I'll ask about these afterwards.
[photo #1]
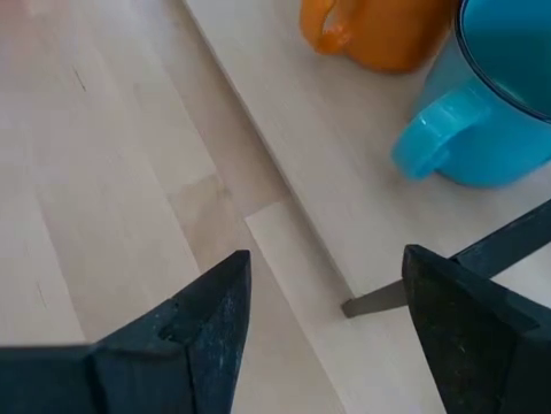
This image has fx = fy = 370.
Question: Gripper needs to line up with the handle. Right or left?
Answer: Right.

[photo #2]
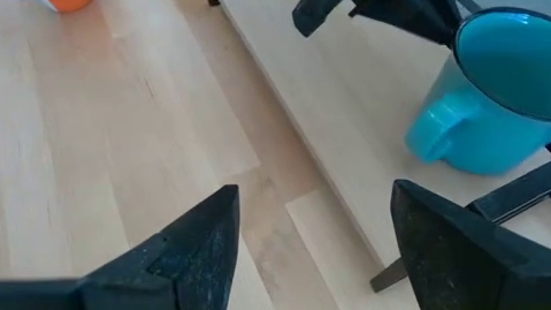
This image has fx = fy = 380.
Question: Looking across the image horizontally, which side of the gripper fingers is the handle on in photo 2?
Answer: Right.

